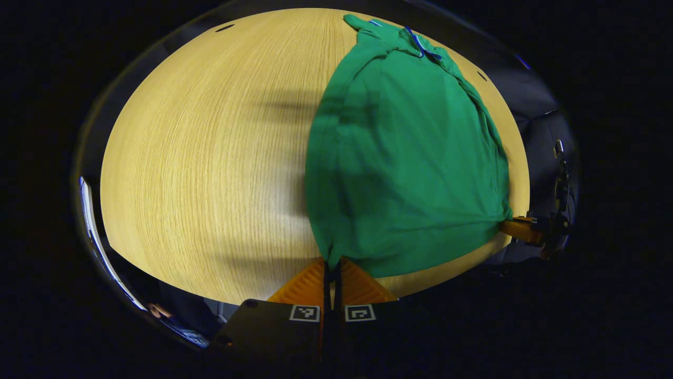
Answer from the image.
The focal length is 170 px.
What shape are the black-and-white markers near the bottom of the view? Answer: Roughly square
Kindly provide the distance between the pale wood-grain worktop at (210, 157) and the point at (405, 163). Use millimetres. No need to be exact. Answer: Approximately 178 mm.
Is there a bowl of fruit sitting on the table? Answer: No, there is no bowl of fruit on the table.
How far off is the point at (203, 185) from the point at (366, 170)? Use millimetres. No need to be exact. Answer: Approximately 143 mm.
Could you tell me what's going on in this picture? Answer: A robot gripper with orange fingers holds the edge of a green piece of fabric on a pale wooden table, while another gripper holds it at the right.
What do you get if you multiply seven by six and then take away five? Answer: You get thirty-seven.
